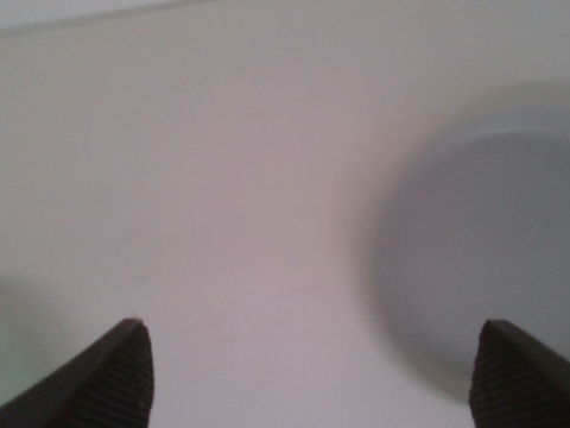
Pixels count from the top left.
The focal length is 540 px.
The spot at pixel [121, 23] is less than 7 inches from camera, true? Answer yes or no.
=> No.
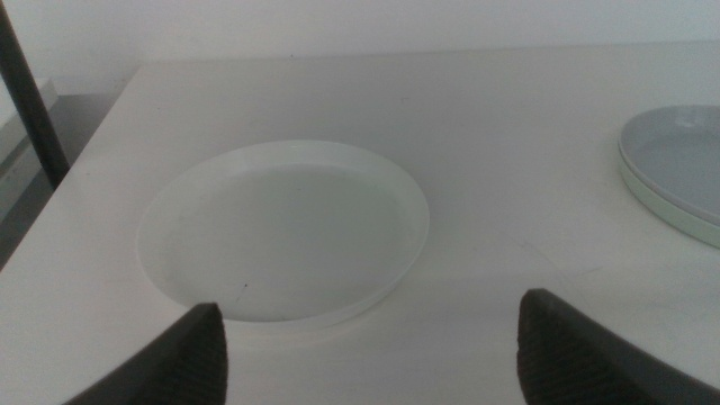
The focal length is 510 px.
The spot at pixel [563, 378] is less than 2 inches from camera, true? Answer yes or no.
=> No.
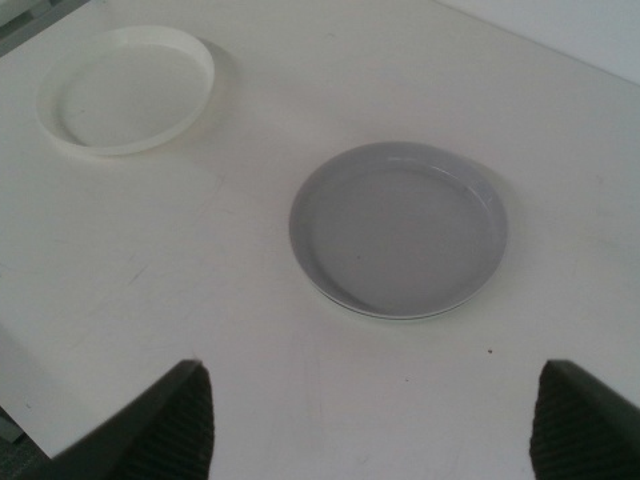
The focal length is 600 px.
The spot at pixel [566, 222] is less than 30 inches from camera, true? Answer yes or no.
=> Yes.
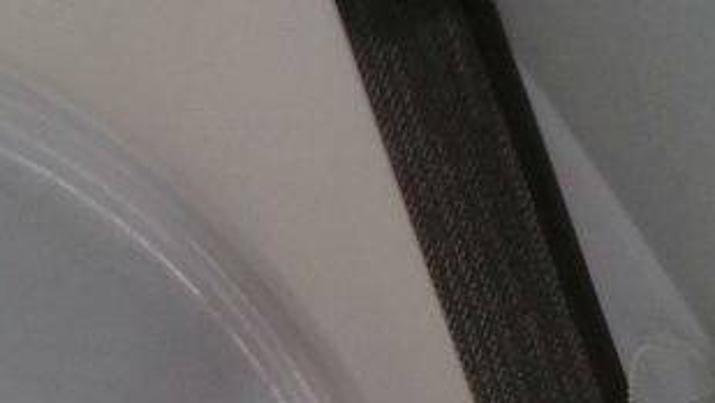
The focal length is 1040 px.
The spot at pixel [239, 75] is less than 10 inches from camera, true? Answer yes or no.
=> Yes.
